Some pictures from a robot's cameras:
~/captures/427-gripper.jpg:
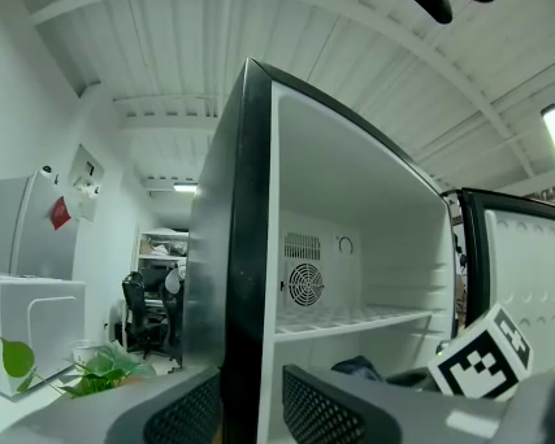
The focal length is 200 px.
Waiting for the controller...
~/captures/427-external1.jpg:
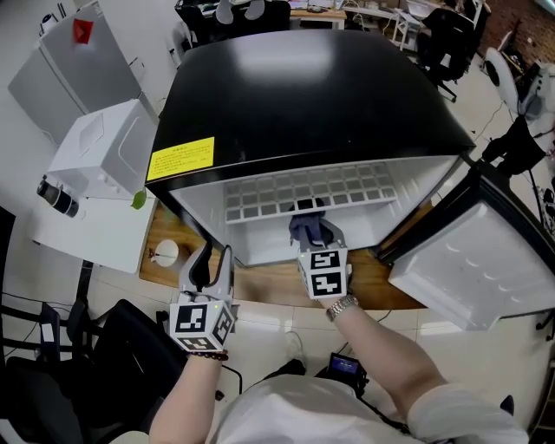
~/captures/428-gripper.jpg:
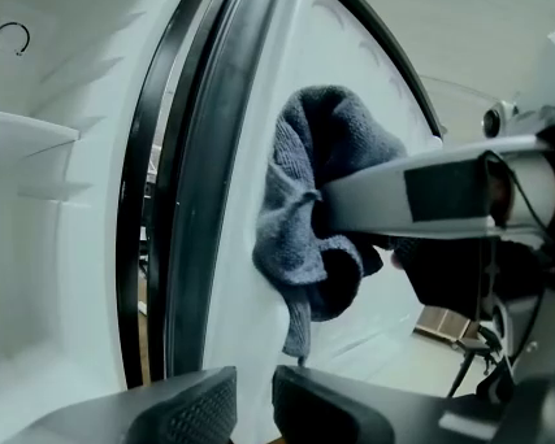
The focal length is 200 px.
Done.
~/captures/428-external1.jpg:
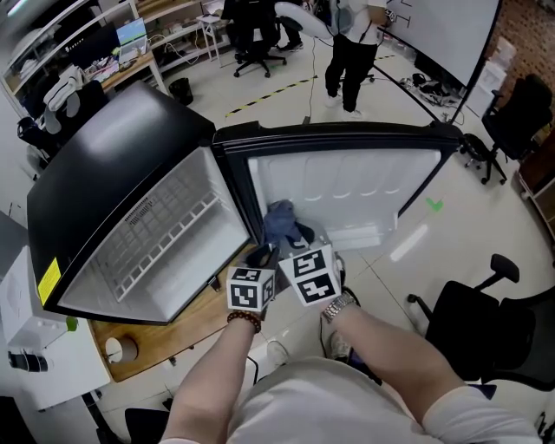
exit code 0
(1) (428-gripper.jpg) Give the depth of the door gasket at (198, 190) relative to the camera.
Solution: 8.9 cm.
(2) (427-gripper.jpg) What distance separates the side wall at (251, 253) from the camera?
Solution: 10.1 cm.
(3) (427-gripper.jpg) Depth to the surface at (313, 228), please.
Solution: 41.4 cm.
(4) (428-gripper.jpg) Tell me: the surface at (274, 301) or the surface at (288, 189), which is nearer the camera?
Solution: The surface at (274, 301).
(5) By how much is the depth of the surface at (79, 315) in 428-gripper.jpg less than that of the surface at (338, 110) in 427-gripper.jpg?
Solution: 9.8 cm.
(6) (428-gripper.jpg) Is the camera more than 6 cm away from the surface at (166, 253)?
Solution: Yes.
